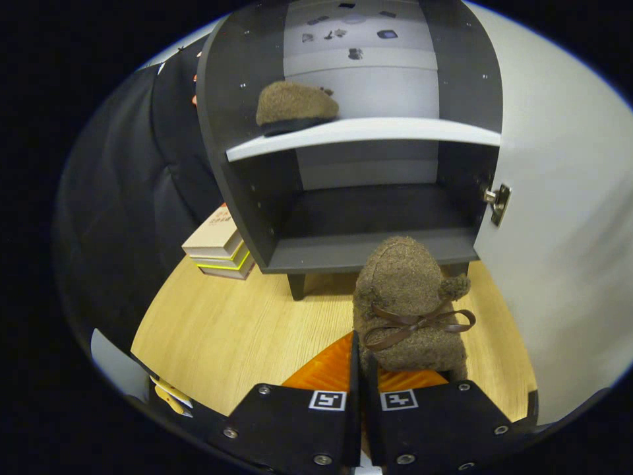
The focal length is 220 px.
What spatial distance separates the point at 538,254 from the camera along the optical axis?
4.47 inches

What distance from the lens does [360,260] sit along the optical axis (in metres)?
0.28

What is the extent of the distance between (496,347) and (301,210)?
1.489ft

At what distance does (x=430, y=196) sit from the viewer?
15.64 inches

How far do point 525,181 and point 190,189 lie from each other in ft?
3.60

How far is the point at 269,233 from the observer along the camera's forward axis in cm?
33.1

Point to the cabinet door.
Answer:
(566, 231)

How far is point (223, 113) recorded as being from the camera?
0.20 meters

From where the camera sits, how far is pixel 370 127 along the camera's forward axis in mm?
180

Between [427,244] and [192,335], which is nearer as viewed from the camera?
[427,244]

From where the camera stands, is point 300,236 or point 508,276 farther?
point 300,236

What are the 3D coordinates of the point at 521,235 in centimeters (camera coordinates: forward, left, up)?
(14.0, -19.6, 0.5)

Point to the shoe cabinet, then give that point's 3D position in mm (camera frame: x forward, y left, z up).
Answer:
[355, 256], at (289, -53, -30)

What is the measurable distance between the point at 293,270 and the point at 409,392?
252mm

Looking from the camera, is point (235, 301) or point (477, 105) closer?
point (477, 105)

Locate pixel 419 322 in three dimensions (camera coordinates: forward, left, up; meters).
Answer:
(0.099, -0.054, -0.053)

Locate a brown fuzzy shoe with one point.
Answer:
(409,310)

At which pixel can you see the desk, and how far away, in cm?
[231, 330], 35.9 cm

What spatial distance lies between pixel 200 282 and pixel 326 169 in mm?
455

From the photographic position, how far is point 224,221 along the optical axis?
1.656ft

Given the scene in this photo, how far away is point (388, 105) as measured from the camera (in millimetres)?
367
